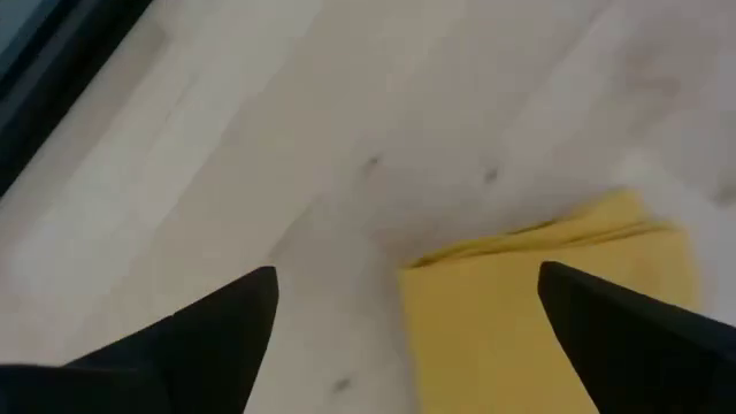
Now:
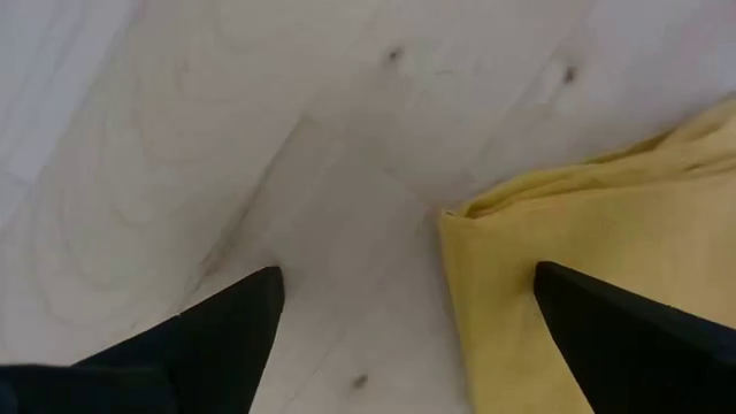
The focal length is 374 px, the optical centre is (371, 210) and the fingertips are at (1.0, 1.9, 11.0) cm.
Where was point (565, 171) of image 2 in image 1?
[488, 238]
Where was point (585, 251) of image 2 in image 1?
[500, 294]
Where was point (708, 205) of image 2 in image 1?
[590, 267]
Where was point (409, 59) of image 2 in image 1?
[384, 163]
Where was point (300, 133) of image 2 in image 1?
[306, 215]
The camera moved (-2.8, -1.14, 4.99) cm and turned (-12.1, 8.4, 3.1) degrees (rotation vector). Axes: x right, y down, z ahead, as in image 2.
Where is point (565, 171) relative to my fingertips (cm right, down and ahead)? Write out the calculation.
Same point in image 1: (488, 238)
Lens distortion: small
With the camera's turn undone = (488, 238) rotated by (12.1, -8.4, -3.1) degrees = (430, 154)
Disparity in x = 430 - 565 = -135 px
Pixels from centre = 430 - 371 = 59 px
Depth = (focal length · move right - pixels from centre · move ahead) / disparity = (374 · (-2.8) - 59 · 4.99) / (-135) = (-1047.2 - 294.41) / (-135) = -1341.61 / (-135) = 9.9 cm
Right of the camera = (x - centre x) · depth / focal length = (565 - 371) · 9.9 / 374 = 5.1 cm
Down from the camera = (y - centre y) · depth / focal length = (171 - 210) · 9.9 / 374 = -1.0 cm
From the fingertips = (right, down, depth) - fingertips = (5.1, -1.0, 9.9) - (1.0, 1.9, 11.0) = (4.1, -2.9, -1.1) cm
If I closed now, would that point be between the fingertips? no
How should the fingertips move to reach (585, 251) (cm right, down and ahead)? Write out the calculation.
Same point in image 1: (500, 294)
Lens distortion: small
With the camera's turn undone = (500, 294) rotated by (12.1, -8.4, -3.1) degrees = (441, 207)
Disparity in x = 441 - 585 = -144 px
Pixels from centre = 441 - 371 = 70 px
Depth = (focal length · move right - pixels from centre · move ahead) / disparity = (374 · (-2.8) - 70 · 4.99) / (-144) = (-1047.2 - 349.3) / (-144) = -1396.5 / (-144) = 9.7 cm
Right of the camera = (x - centre x) · depth / focal length = (585 - 371) · 9.7 / 374 = 5.6 cm
Down from the camera = (y - centre y) · depth / focal length = (251 - 210) · 9.7 / 374 = 1.1 cm
From the fingertips = (right, down, depth) - fingertips = (5.6, 1.1, 9.7) - (1.0, 1.9, 11.0) = (4.6, -0.8, -1.3) cm
If I closed now, would that point be between the fingertips? maybe
